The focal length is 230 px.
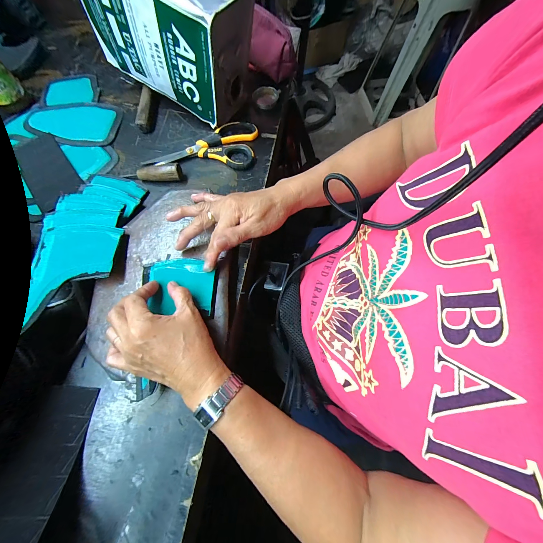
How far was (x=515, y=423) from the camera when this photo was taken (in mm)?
117

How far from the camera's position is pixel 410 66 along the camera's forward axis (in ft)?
3.691

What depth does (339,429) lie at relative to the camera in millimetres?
391

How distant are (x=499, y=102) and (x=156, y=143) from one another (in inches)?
17.89

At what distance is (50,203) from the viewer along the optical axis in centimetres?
35.4

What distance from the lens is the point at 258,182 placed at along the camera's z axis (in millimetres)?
385

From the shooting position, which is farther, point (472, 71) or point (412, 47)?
point (412, 47)

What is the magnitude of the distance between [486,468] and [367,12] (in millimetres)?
1936

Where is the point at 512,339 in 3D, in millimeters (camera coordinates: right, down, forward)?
(129, 37, 124)

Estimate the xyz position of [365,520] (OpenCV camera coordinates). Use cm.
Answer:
(7.8, 20.6, 19.2)

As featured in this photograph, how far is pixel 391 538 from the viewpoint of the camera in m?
0.174

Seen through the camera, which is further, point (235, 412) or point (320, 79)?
point (320, 79)

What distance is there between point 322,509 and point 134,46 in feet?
2.026

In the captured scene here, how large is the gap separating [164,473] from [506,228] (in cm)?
37.1

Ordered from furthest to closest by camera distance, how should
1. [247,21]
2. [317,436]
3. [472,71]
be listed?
[247,21], [317,436], [472,71]

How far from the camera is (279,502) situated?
204 millimetres

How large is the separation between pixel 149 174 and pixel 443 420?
0.447m

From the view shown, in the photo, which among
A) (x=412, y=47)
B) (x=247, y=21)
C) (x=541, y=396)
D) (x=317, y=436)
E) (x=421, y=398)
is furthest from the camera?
(x=412, y=47)

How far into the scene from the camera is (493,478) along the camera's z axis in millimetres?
123

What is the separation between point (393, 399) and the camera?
16.9cm

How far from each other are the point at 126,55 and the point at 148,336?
0.455m

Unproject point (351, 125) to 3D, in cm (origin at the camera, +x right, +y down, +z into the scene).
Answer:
(48.2, -88.4, 140.1)

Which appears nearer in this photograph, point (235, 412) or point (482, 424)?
point (482, 424)
